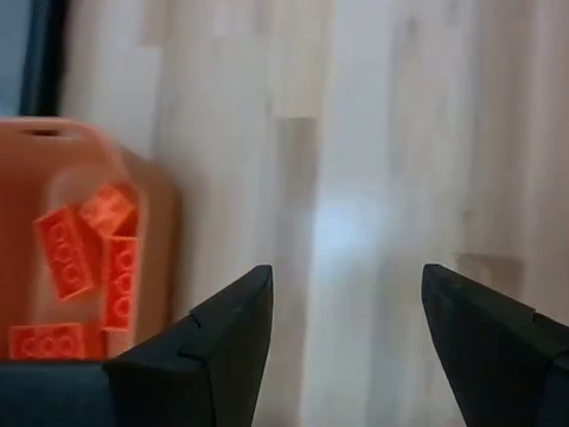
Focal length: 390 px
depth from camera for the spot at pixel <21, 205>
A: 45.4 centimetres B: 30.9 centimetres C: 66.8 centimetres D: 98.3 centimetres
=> B: 30.9 centimetres
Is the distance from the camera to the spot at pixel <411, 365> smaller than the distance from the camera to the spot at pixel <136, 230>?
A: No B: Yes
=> B: Yes
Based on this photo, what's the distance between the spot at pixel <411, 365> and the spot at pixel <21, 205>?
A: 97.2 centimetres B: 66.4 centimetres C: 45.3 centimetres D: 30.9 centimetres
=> D: 30.9 centimetres
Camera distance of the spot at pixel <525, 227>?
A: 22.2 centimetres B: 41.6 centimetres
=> A: 22.2 centimetres
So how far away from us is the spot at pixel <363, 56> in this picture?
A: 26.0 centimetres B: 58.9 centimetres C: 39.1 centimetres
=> A: 26.0 centimetres
